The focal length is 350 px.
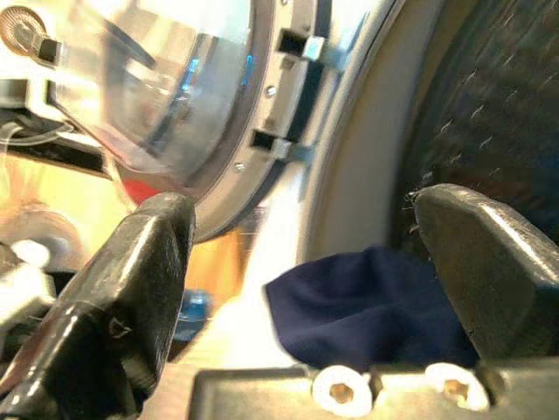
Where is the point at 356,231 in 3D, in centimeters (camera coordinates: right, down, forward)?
(6.4, 2.0, 29.2)

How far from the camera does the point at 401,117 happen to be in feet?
0.95

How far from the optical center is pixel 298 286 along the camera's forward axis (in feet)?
0.79

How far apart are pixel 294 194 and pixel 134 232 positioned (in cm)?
25.1

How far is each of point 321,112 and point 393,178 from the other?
0.274 feet

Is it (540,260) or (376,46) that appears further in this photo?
(376,46)

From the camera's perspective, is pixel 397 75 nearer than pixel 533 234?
No

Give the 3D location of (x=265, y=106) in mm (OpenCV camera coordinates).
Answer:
(-11, -83, 293)

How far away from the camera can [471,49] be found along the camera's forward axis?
28.1 cm

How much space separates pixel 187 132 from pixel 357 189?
16.8 cm

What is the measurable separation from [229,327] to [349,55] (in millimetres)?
266

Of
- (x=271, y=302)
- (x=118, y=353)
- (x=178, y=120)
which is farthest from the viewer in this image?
(x=178, y=120)

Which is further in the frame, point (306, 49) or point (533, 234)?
point (306, 49)

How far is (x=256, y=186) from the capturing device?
315 mm

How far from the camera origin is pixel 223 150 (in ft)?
1.09

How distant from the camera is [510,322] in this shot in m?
0.07

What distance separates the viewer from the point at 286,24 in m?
0.28

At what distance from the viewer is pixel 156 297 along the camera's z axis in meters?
0.07

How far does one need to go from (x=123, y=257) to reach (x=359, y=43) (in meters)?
0.24

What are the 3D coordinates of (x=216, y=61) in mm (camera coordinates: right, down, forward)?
(-57, -130, 316)

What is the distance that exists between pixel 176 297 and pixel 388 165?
25.4 centimetres

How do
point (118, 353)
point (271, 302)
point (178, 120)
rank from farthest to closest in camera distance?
point (178, 120), point (271, 302), point (118, 353)

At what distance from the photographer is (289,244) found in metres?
0.31
